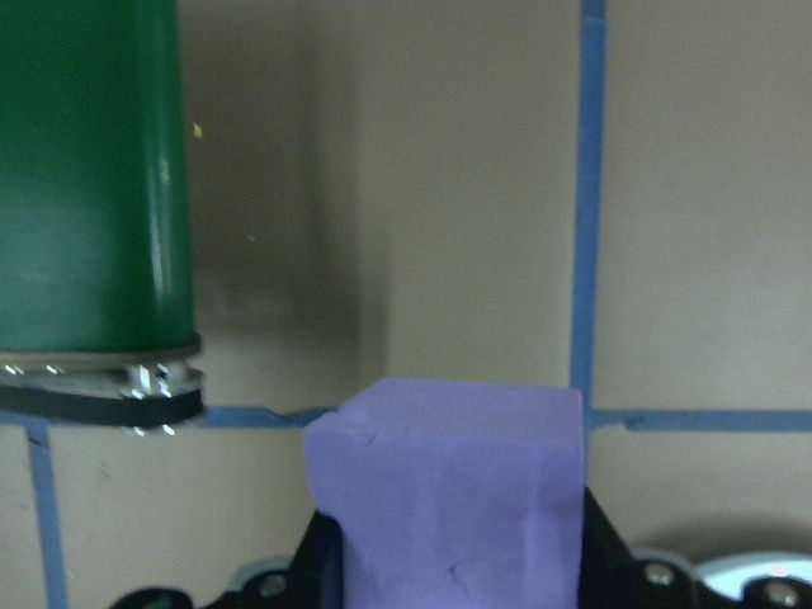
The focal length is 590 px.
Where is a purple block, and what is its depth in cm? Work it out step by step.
Position in the image: (449, 481)
Endpoints: (312, 493), (582, 493)
Size in pixels = 582 - 312 = 270 px
True size ≈ 6.1 cm
Distance from the camera = focal length * true size / size in pixels = 590 * 6.1 / 270 = 13.3 cm
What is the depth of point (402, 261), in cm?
24.6
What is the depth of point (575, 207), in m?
0.24
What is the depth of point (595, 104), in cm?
23.6
